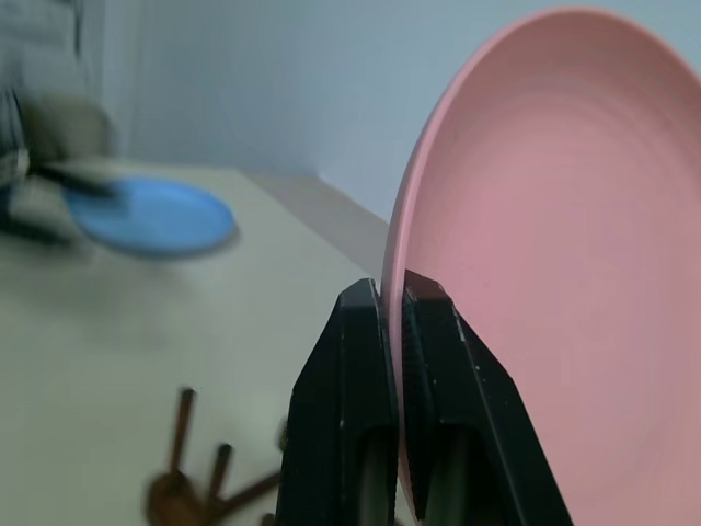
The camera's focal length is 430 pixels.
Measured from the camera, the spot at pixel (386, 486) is 62 millimetres away.
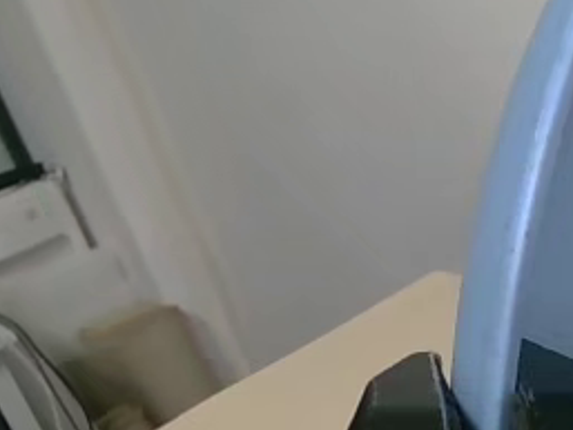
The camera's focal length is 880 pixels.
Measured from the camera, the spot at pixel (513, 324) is 75 millimetres away.
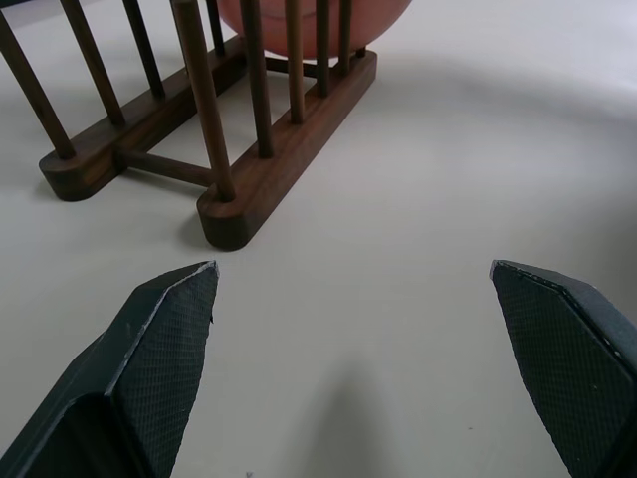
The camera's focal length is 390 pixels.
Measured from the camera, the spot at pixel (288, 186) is 214 millimetres away.
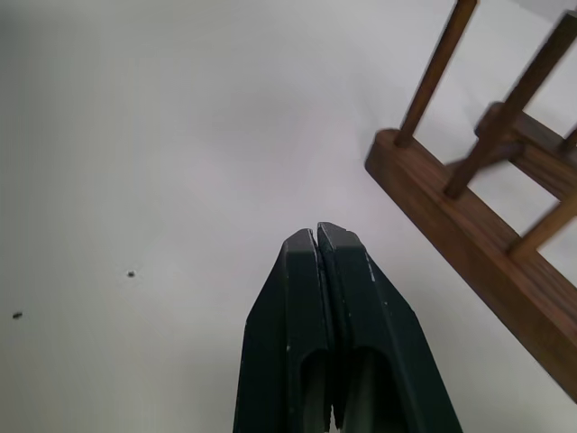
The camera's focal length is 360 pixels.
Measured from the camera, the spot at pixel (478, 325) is 144 millimetres away.
